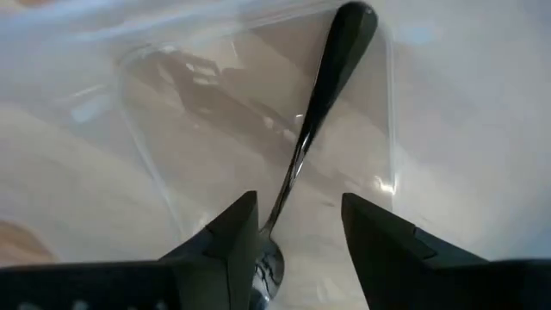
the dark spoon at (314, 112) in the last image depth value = 12.9 cm
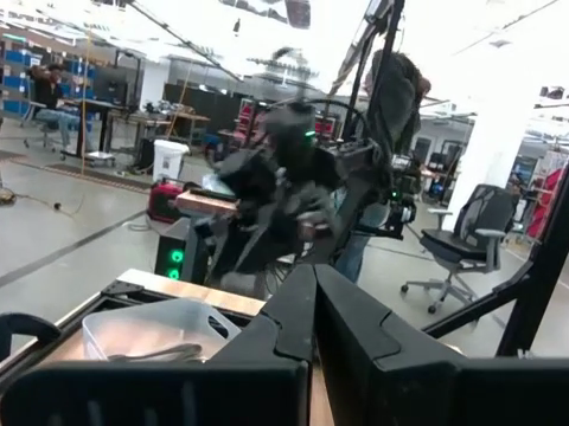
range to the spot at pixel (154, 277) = 84.3 cm
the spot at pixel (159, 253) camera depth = 223.0 cm
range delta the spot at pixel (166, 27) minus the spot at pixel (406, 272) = 98.7 cm
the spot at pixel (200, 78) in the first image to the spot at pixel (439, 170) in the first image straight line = 13.1 cm
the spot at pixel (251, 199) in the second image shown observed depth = 44.5 cm
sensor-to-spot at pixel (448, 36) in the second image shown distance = 477.7 cm
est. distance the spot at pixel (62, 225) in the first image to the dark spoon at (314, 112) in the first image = 15.6 cm
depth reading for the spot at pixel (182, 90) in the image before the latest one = 12.4 cm
